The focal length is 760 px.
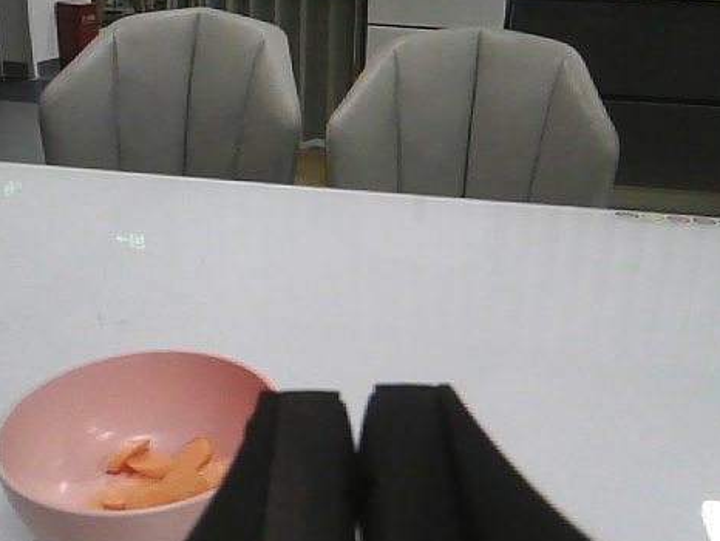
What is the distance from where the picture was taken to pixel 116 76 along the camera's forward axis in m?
1.395

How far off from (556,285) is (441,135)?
0.696 metres

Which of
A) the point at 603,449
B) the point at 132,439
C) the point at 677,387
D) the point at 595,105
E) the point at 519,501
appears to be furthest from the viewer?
the point at 595,105

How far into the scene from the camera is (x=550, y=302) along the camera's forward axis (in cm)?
65.8

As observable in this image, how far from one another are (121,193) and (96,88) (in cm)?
58.3

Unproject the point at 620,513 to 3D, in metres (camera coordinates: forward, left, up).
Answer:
(0.414, -0.137, -0.128)

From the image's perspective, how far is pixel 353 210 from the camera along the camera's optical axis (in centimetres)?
85.7

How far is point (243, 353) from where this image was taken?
1.808ft

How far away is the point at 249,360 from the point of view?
54.0 centimetres

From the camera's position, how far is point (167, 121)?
142.8 centimetres

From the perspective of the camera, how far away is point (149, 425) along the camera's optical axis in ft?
1.399

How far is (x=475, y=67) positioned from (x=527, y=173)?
212mm

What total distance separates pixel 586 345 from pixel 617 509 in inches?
7.32

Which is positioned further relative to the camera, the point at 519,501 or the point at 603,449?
the point at 603,449

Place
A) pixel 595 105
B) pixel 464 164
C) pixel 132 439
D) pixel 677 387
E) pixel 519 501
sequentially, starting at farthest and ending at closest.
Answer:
pixel 464 164
pixel 595 105
pixel 677 387
pixel 132 439
pixel 519 501

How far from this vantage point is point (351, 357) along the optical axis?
55.2 cm

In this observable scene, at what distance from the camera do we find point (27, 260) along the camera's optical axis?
0.685 meters

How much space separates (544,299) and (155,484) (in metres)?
0.384

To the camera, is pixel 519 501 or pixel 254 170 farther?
pixel 254 170

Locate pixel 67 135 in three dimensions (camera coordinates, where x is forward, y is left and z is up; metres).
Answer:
(1.351, 0.527, 0.243)

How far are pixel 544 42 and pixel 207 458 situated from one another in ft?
3.628

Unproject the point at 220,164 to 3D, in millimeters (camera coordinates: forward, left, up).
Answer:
(1415, 263, 199)

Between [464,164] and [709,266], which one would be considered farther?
[464,164]
